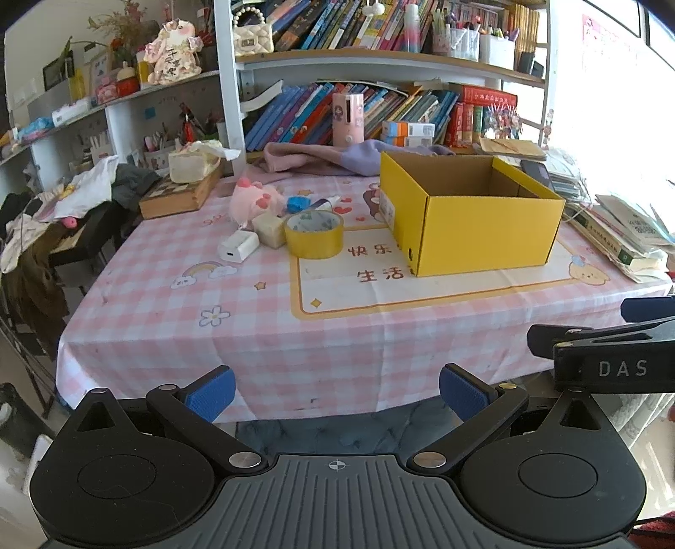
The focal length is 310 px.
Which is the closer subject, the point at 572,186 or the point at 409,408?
the point at 572,186

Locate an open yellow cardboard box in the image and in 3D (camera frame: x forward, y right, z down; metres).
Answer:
[485,236], at (0.391, 0.199, -0.075)

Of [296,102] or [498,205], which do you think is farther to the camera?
[296,102]

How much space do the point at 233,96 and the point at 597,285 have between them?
900mm

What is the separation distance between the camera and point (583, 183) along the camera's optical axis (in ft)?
2.127

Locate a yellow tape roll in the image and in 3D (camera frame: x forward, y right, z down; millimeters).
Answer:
[313,234], at (439, -36, -81)

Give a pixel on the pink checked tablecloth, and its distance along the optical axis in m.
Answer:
(253, 312), 0.377 m

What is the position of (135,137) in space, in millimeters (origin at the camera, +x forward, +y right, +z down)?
(834, -710, -539)

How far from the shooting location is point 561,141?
1066mm

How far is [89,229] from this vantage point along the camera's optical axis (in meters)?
0.575

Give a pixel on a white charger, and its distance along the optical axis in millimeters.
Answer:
(237,246), 446 millimeters

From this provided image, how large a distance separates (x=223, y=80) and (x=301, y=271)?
1.938 ft

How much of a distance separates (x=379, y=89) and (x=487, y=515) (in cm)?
95.6

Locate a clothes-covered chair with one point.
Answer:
(38, 236)

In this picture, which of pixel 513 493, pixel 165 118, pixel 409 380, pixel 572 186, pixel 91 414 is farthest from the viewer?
pixel 165 118

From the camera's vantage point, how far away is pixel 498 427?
69mm

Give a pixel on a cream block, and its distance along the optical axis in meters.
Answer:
[268,228], 0.471 meters

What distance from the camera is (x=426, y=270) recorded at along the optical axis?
41.6cm

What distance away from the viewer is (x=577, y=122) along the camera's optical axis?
1001mm

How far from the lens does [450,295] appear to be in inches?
15.43

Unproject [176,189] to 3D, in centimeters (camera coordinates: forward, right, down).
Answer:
(61.5, -36.5, -22.8)

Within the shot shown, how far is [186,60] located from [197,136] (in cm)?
29.7

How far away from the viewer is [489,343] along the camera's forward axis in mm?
399
